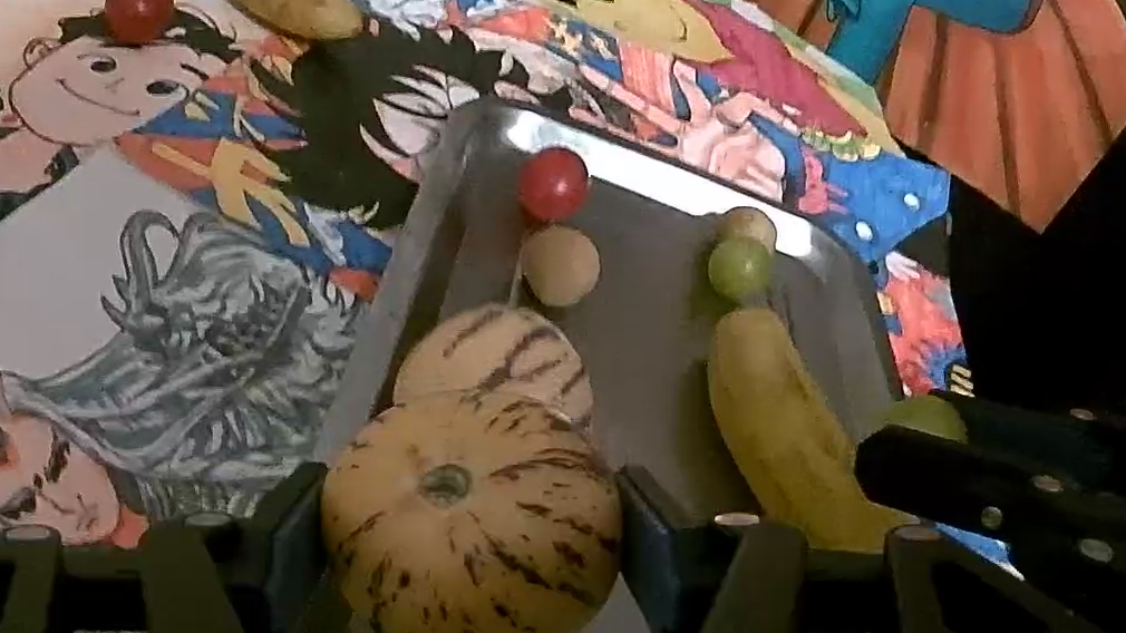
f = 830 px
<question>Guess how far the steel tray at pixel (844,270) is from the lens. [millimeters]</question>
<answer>354 millimeters.</answer>
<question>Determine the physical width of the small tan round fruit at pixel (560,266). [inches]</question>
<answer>1.1 inches.</answer>
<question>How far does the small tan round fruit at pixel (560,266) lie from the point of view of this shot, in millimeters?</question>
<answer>279 millimeters.</answer>
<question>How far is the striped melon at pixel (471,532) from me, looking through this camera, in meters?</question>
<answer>0.120 meters.</answer>
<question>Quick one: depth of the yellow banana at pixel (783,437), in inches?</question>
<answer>9.4 inches.</answer>
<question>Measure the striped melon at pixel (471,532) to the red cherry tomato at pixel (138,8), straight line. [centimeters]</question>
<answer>27.9 centimeters.</answer>
